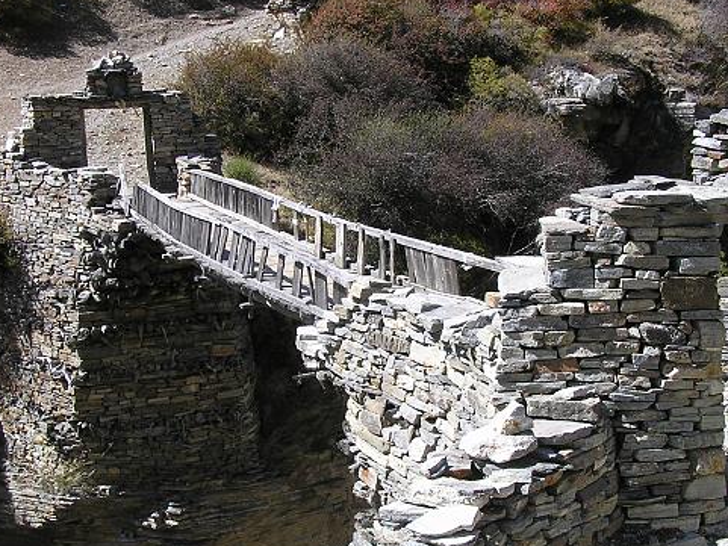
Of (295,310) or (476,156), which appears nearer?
(295,310)

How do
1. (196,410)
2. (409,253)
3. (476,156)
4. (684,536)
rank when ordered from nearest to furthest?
(684,536) < (409,253) < (196,410) < (476,156)

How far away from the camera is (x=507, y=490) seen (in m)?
6.21

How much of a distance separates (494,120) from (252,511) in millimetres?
9715

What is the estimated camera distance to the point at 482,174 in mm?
19405

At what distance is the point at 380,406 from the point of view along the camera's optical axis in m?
9.26

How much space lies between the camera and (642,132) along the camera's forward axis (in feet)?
76.7

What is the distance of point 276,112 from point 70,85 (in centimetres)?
586

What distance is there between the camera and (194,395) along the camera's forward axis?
1611cm

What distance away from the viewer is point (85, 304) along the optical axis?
50.4ft

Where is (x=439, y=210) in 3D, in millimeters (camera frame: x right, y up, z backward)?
(1493, 1224, -19250)

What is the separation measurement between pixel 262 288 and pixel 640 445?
204 inches

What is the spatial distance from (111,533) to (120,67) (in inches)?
313

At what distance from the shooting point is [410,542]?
601 cm

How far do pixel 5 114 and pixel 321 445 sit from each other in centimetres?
1133

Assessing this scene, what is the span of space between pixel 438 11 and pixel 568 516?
2107 centimetres

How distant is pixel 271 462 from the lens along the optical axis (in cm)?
1676

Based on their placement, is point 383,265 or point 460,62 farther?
point 460,62

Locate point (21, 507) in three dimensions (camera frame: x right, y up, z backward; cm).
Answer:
(-567, -389, -1644)

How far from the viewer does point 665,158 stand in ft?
75.8

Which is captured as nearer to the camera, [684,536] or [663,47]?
[684,536]

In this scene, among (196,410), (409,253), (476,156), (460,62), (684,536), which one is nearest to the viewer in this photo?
(684,536)

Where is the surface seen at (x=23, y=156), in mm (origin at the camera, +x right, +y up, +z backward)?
(-5634, 1931, -16327)
